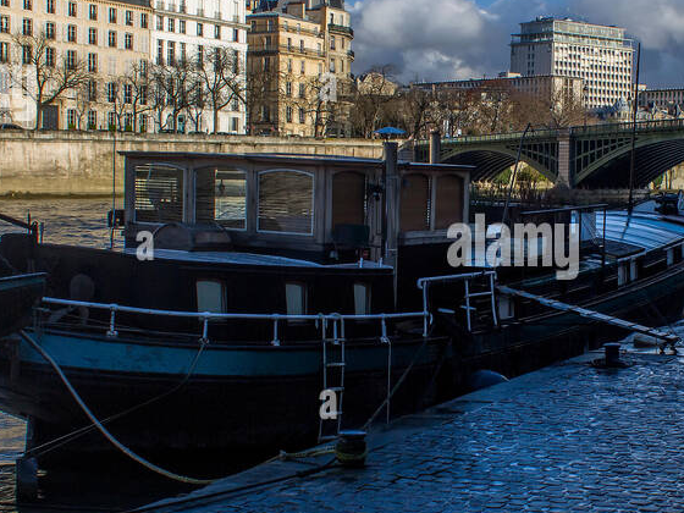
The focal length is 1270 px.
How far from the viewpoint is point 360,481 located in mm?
8345

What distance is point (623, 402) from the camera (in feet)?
36.7

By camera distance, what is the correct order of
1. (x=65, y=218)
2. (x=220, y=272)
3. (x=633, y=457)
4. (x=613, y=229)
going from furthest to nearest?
1. (x=65, y=218)
2. (x=613, y=229)
3. (x=220, y=272)
4. (x=633, y=457)

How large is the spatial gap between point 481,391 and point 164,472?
369 centimetres

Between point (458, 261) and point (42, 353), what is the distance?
567cm

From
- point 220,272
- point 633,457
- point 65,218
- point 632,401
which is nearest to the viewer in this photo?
point 633,457

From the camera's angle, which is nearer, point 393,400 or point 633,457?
point 633,457

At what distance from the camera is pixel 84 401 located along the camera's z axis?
40.5 ft

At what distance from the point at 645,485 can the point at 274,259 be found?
6577 millimetres

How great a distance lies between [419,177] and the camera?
1572 cm

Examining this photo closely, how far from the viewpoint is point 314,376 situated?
13.1 meters

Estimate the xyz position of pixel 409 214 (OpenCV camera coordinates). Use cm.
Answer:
(84, -51, 1562)

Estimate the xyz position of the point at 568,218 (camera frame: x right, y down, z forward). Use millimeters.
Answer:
(3411, -585, 18968)

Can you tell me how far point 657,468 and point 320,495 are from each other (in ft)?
7.69

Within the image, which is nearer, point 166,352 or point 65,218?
point 166,352

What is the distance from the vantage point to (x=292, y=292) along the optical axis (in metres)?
13.4

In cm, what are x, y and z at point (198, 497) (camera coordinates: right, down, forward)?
(-90, 153, 821)

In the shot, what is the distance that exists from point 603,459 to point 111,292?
238 inches

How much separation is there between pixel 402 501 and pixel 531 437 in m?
2.19

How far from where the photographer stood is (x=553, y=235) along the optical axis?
758 inches

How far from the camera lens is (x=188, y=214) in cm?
1529

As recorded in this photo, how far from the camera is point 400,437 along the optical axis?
9.76 meters

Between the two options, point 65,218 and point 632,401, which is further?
point 65,218
